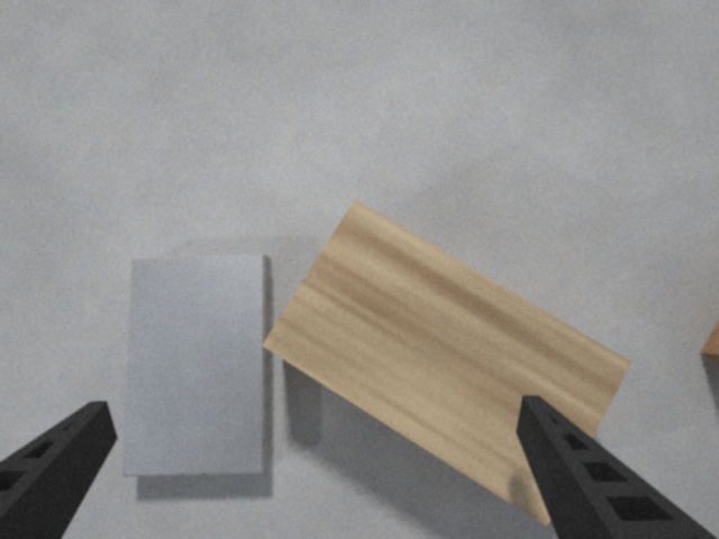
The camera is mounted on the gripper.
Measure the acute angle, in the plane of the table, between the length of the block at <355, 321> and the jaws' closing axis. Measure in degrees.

32°

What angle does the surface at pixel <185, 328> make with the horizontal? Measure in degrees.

0°

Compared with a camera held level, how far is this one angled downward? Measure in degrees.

82°

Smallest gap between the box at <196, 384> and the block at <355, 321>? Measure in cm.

0.4 centimeters

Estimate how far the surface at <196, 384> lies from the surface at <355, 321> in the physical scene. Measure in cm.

6.3 centimeters

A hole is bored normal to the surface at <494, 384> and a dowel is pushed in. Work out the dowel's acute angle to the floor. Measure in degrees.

90°

